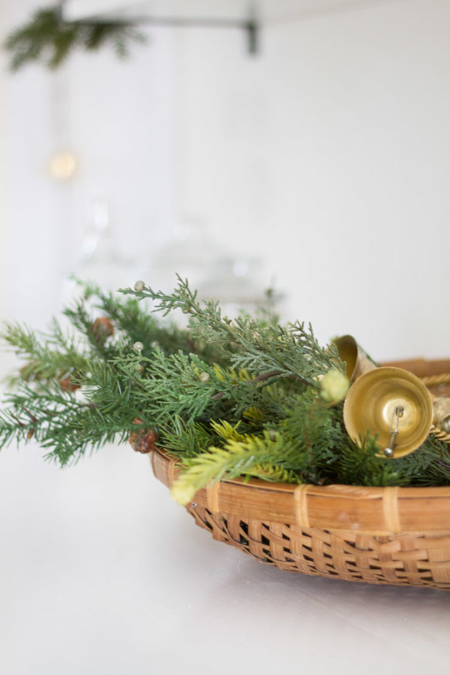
Who's farther from the camera here, the spot at pixel (355, 530) or the spot at pixel (287, 99)?

spot at pixel (287, 99)

Who's farther from the camera here, the spot at pixel (24, 259) or the spot at pixel (304, 79)?

spot at pixel (24, 259)

Between the cedar sprig at (66, 37) and the spot at pixel (355, 530), what's the distance in m? Digits only.

0.85

camera to the cedar sprig at (66, 37) distance pls
(Unit: m) Digits only.

1.19

Straight-line distance, the black metal rod at (186, 23) to the spot at pixel (304, 79) in m? Digits only.

0.16

Distance from camera to the black metal rod at (186, 23): does it exceed 0.6 m?

Yep

Roughly how far is the spot at pixel (287, 99) from the spot at pixel (24, 259) in the actual scene in m? Digits only.

0.52

